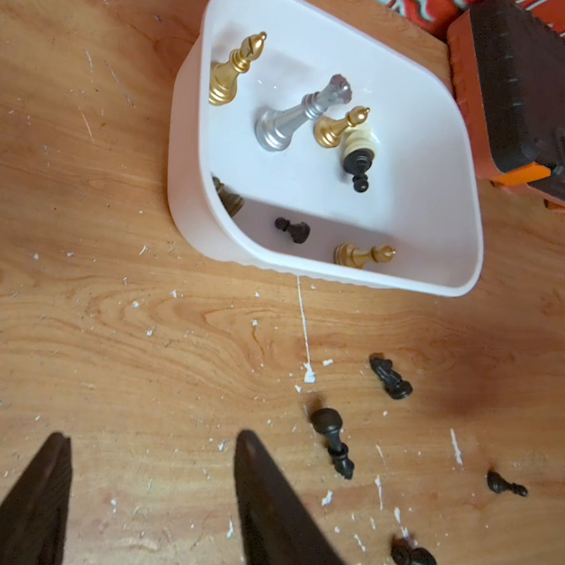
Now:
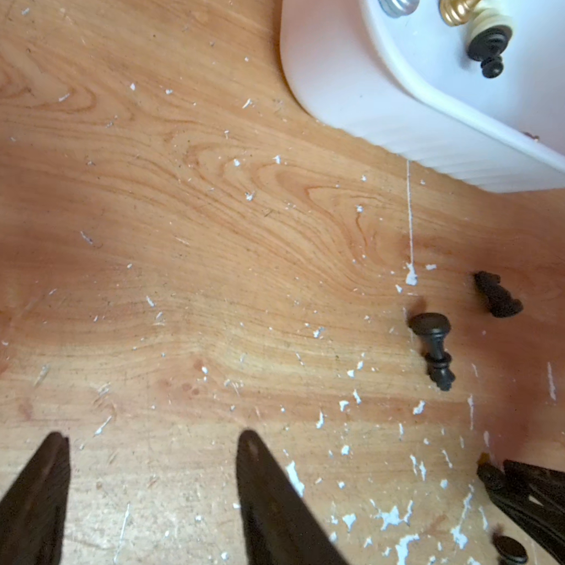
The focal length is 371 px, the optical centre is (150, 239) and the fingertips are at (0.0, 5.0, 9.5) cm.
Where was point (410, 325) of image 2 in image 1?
[311, 421]
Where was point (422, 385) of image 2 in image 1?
[328, 476]
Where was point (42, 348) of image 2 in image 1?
out of view
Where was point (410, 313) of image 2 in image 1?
[310, 410]
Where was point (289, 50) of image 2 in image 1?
[173, 206]
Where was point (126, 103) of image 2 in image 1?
[30, 272]
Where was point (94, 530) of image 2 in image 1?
out of view
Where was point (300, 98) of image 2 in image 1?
[188, 241]
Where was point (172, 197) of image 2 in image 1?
[76, 347]
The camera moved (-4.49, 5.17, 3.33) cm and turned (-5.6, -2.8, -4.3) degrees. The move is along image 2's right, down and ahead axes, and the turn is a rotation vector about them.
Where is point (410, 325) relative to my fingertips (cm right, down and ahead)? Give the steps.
Match in image 1: (311, 421)
Lens distortion: small
With the camera's turn undone = (311, 421) rotated by (5.6, 2.8, 4.3) degrees = (313, 393)
Parallax in x = 313 - 410 = -97 px
Pixels from centre = 313 - 150 = 163 px
Depth = (focal length * move right - pixels from centre * move ahead) / parallax = (371 * (-4.49) - 163 * 3.33) / (-97) = (-1665.79 - 542.79) / (-97) = -2208.58 / (-97) = 22.8 cm
Right of the camera: about 16.0 cm
Down from the camera: about 4.9 cm
Offset = (right, down, depth) - fingertips = (16.0, 4.9, 22.8) - (0.0, 5.0, 9.5) = (16.0, -0.1, 13.3) cm
Between the fingers? no
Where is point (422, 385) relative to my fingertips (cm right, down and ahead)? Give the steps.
Match in image 1: (328, 476)
Lens distortion: small
With the camera's turn undone = (328, 476) rotated by (5.6, 2.8, 4.3) degrees = (323, 445)
Parallax in x = 323 - 422 = -99 px
Pixels from centre = 323 - 150 = 173 px
Depth = (focal length * move right - pixels from centre * move ahead) / parallax = (371 * (-4.49) - 173 * 3.33) / (-99) = (-1665.79 - 576.09) / (-99) = -2241.88 / (-99) = 22.6 cm
Right of the camera: about 16.5 cm
Down from the camera: about 8.4 cm
Offset = (right, down, depth) - fingertips = (16.5, 8.4, 22.6) - (0.0, 5.0, 9.5) = (16.5, 3.4, 13.1) cm
Between the fingers? no
